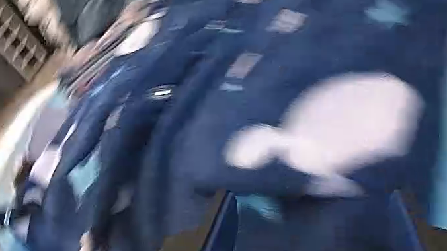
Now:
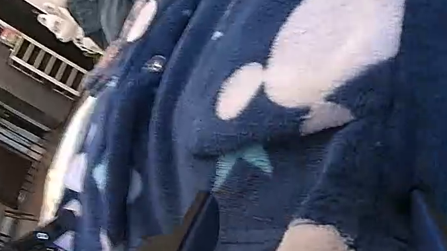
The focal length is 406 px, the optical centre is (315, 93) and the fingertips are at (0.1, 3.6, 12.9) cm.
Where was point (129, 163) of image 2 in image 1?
[122, 178]
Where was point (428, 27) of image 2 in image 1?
[424, 138]
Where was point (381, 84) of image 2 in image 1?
[384, 172]
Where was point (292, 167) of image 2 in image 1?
[294, 219]
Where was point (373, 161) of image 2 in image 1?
[368, 229]
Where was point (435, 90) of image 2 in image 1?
[422, 184]
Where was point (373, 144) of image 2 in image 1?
[370, 217]
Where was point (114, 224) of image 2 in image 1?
[98, 229]
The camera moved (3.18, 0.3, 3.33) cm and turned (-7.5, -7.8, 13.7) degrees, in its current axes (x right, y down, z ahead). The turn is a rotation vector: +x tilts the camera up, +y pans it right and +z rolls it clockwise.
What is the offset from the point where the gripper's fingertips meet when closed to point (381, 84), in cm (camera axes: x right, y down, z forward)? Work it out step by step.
Match in image 1: (384, 172)
Lens distortion: small
Corrected for the turn = (384, 172) rotated by (7.5, 7.8, -13.7) degrees = (452, 95)
Parallax in x = 452 − 381 = 71 px
Pixels from centre = 452 − 315 = 137 px
Depth = (focal length × move right − pixels from centre × move ahead) ÷ parallax = (406 × 3.18 − 137 × 3.33) ÷ 71 = (1291.08 − 456.21) ÷ 71 = 834.87 ÷ 71 = 11.8 cm
Right of the camera = (x − centre x) × depth ÷ focal length = (381 − 315) × 11.8 ÷ 406 = 1.9 cm
Down from the camera = (y − centre y) × depth ÷ focal length = (84 − 93) × 11.8 ÷ 406 = -0.3 cm
From the fingertips = (right, down, depth) − fingertips = (1.9, -0.3, 11.8) − (0.1, 3.6, 12.9) = (1.8, -3.9, -1.1) cm
Would closing now pinch that exact spot? no
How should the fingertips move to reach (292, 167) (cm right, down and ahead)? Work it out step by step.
Match in image 1: (294, 219)
Lens distortion: small
Corrected for the turn = (294, 219) rotated by (7.5, 7.8, -13.7) degrees = (372, 159)
Parallax in x = 372 − 292 = 80 px
Pixels from centre = 372 − 315 = 57 px
Depth = (focal length × move right − pixels from centre × move ahead) ÷ parallax = (406 × 3.18 − 57 × 3.33) ÷ 80 = (1291.08 − 189.81) ÷ 80 = 1101.27 ÷ 80 = 13.8 cm
Right of the camera = (x − centre x) × depth ÷ focal length = (292 − 315) × 13.8 ÷ 406 = -0.8 cm
Down from the camera = (y − centre y) × depth ÷ focal length = (167 − 93) × 13.8 ÷ 406 = 2.5 cm
From the fingertips = (right, down, depth) − fingertips = (-0.8, 2.5, 13.8) − (0.1, 3.6, 12.9) = (-0.9, -1.1, 0.9) cm
Would closing now pinch that exact spot? maybe
